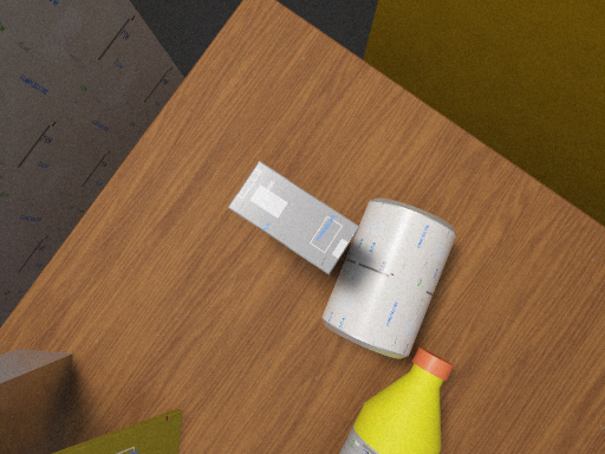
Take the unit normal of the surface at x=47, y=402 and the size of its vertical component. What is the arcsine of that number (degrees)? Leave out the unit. 0
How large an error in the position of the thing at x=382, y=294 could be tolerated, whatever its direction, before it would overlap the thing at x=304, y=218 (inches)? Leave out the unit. 0.3
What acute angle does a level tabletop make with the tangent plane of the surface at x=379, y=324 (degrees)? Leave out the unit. 2
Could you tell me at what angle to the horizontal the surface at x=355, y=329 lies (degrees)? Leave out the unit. 23
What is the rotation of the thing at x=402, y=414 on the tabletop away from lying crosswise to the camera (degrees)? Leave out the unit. 63
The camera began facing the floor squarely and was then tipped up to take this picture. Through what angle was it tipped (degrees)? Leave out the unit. 4
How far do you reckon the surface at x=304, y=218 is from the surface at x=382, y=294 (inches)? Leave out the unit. 4.1
